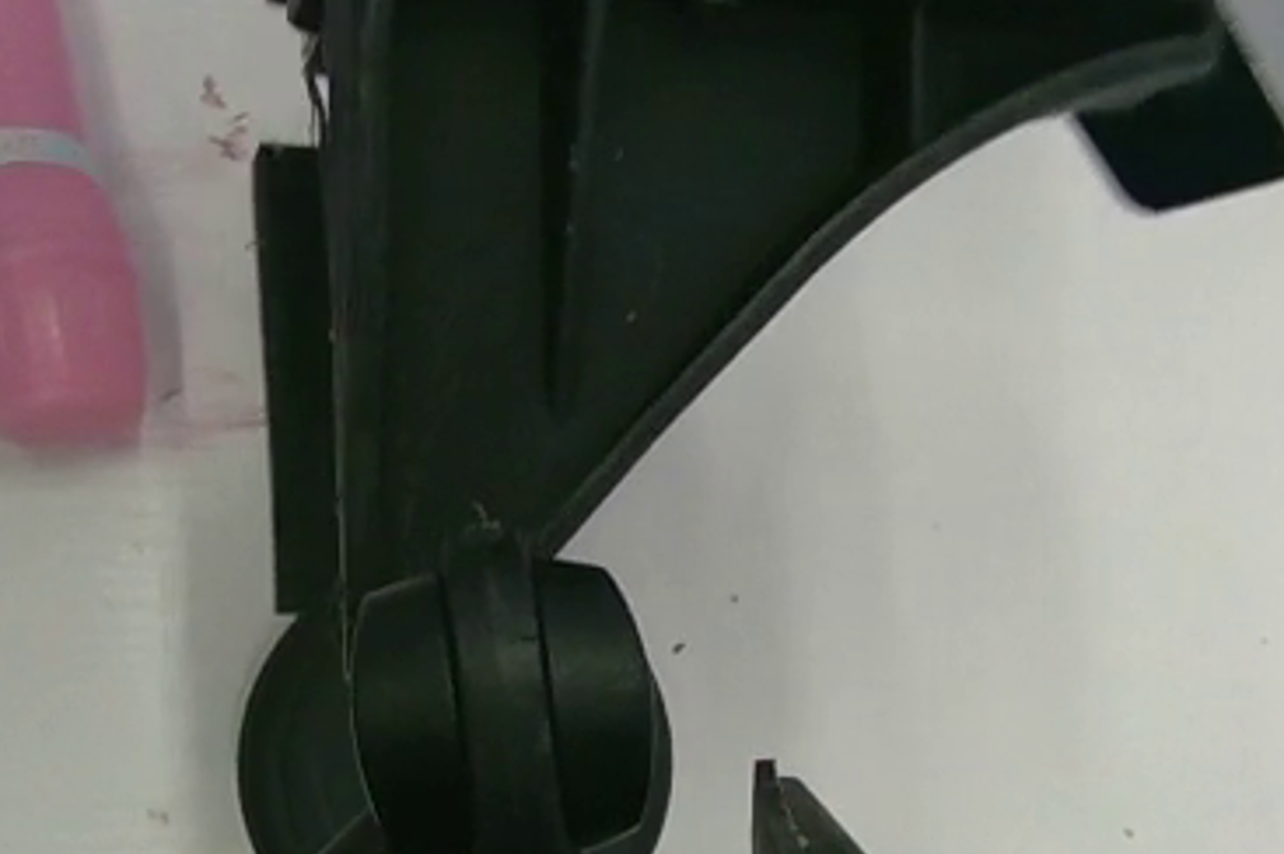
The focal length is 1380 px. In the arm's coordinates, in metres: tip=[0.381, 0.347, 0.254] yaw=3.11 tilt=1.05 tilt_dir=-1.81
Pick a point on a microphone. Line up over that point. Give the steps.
Microphone: pixel (40, 281)
Going straight down, the gripper lands at: (337, 824)
Offset right in the picture ≈ -0.077 m
Offset up in the picture ≈ 0.127 m
Picture right, in the arm's axes = (cos(yaw), sin(yaw)) = (cos(3.11), sin(3.11)) = (-1.000, 0.032)
Picture up, in the arm's axes = (-sin(yaw), cos(yaw)) = (-0.032, -1.000)
Move = offset right × picture right + offset up × picture up = -0.077 × (-1.000, 0.032) + 0.127 × (-0.032, -1.000) = (0.073, -0.129) m
Target = tip + move = (0.381, 0.347) + (0.073, -0.129) = (0.454, 0.218) m
Distance to move = √(0.073² + (-0.129)²) = 0.148 m
Lined up before moving (within 0.02 m)? 0.148 ≥ 0.02, so no
